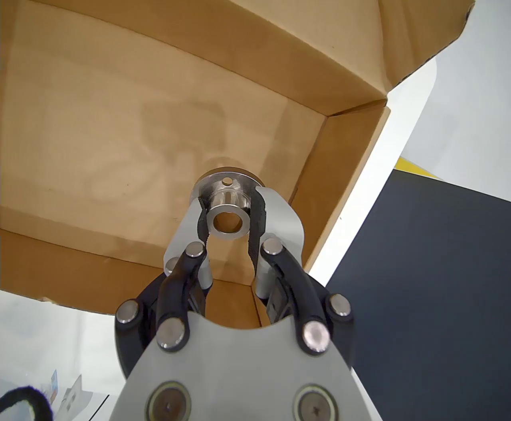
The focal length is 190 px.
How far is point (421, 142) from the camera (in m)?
1.035
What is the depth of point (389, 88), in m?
0.113
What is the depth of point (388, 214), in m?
0.775
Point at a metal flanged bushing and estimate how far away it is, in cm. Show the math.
Location: (224, 189)
Edges: (212, 234), (235, 167)
Size in the image = √((235 - 212)² + (234 - 167)²) = 71 px
Actual size ≈ 5.0 cm
Depth = focal length × actual size / size in the image = 190 × 5.0 / 71 = 13.4 cm
